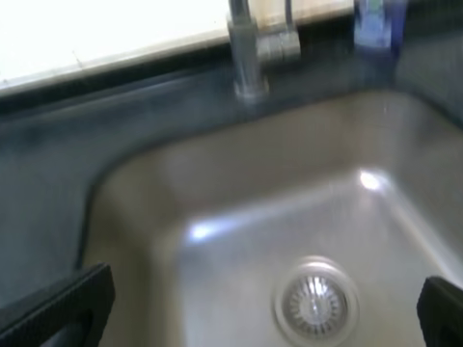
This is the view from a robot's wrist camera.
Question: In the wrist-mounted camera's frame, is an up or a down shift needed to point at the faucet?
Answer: up

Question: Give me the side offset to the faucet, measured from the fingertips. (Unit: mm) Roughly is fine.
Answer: left 18

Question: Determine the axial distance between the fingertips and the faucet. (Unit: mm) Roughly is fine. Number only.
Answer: 379

